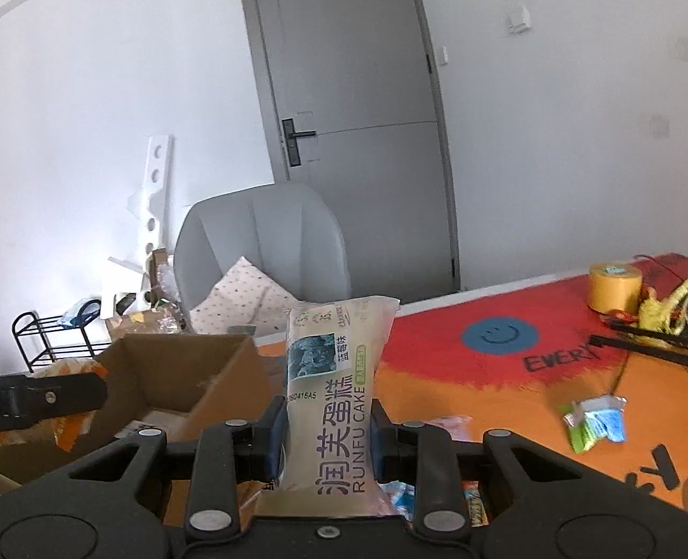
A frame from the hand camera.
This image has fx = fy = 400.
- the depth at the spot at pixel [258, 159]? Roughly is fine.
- About 1.79 metres from the camera.
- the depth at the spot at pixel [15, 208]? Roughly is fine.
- About 1.61 metres from the camera.
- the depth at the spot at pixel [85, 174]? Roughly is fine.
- About 1.65 metres from the camera.
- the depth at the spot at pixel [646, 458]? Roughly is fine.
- About 0.22 metres from the camera.
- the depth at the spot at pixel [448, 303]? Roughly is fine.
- About 0.55 metres from the camera.
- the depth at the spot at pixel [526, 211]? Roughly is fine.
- About 1.30 metres from the camera.
